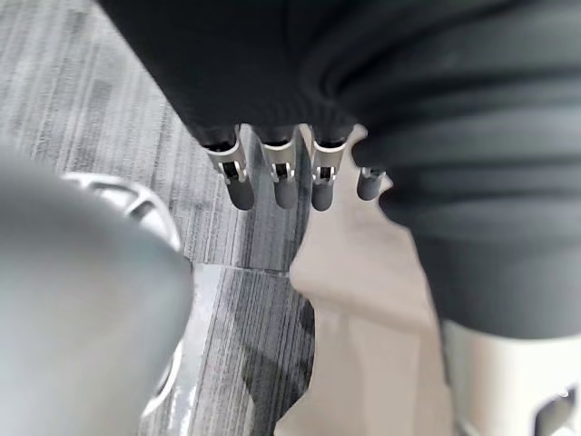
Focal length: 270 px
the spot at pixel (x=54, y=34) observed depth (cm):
51.4
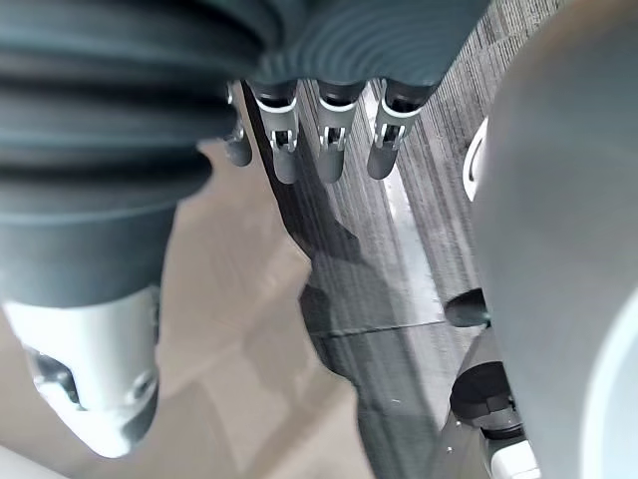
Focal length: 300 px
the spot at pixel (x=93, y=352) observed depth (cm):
6.3
